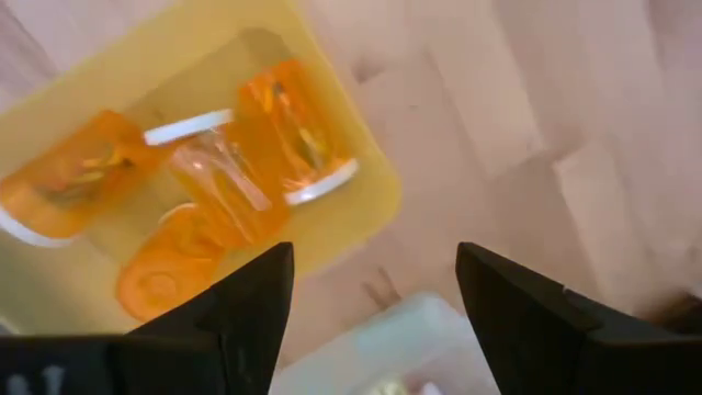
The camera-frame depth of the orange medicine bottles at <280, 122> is 16.7cm.
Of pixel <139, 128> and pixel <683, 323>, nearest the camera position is pixel <139, 128>.
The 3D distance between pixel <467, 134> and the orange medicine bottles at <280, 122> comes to 13.1cm.
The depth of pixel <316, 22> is 20.4cm.
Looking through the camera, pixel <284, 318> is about 9.3cm away.
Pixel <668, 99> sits 24.1cm from the camera.
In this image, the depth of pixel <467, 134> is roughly 23.6cm.
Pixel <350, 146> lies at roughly 22.6cm from the camera.
